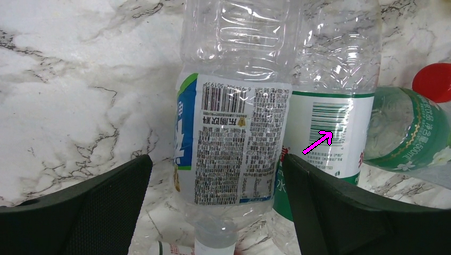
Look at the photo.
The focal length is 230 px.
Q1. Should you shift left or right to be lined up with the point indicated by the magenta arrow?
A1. right

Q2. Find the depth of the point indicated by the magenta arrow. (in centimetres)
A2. 13.7

